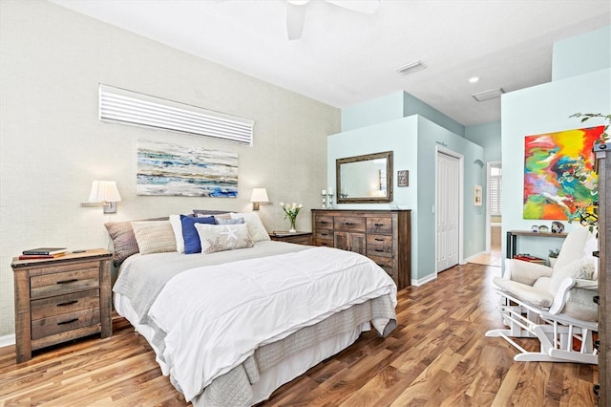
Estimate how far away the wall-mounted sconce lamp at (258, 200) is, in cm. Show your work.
Edges: (258, 187), (258, 210)
Physical span ≈ 32.8 cm
Span in pixels = 210 − 187 = 23 px
Focal length ≈ 280 px
Depth = focal length × physical span / span in pixels = 280 × 32.8 / 23 = 399.3 cm
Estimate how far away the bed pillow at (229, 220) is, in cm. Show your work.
Edges: (215, 220), (244, 220)
Physical span ≈ 32.8 cm
Span in pixels = 244 − 215 = 29 px
Depth = focal length × physical span / span in pixels = 280 × 32.8 / 29 = 316.7 cm
